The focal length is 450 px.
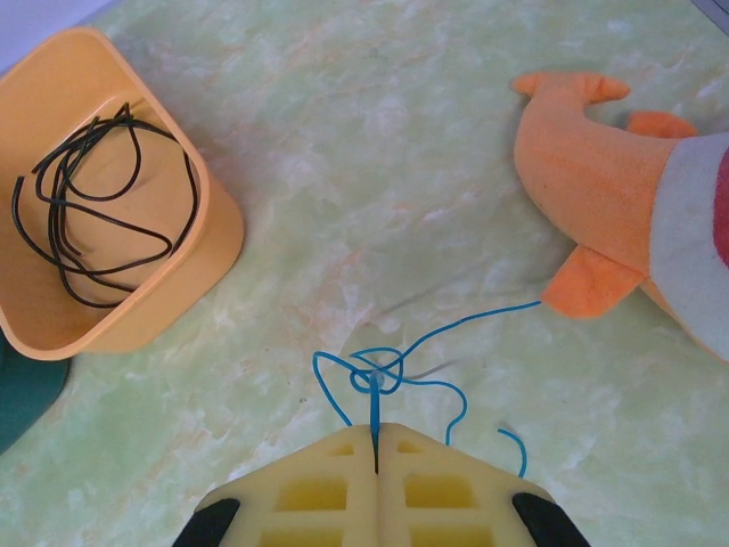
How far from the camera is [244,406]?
0.943 feet

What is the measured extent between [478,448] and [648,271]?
126 millimetres

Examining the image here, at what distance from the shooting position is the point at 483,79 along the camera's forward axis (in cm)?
30.5

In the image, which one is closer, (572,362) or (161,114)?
(572,362)

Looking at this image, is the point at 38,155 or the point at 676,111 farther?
the point at 38,155

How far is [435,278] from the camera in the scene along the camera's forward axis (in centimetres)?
27.6

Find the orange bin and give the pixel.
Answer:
(195, 262)

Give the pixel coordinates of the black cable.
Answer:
(119, 267)

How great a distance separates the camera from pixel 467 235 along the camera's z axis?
0.278 meters

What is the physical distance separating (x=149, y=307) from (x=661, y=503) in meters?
0.297

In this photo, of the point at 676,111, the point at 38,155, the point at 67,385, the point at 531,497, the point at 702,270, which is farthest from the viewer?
the point at 38,155

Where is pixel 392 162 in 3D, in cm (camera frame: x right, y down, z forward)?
(1.7, -7.7, 30.7)

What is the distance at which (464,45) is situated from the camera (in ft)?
1.040

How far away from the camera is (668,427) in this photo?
223mm

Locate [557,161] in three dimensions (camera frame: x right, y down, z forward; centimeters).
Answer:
(9.6, -5.7, 22.3)

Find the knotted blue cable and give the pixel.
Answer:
(376, 377)

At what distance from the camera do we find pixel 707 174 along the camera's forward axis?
0.175 metres

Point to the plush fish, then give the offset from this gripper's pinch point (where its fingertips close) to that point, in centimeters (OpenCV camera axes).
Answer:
(615,194), offset (11.0, -7.2, 10.5)

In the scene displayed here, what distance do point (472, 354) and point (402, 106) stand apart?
180mm

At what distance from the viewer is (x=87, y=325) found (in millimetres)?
319

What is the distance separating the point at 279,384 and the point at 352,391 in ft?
0.162

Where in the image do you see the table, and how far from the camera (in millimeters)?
(376,171), 308 millimeters
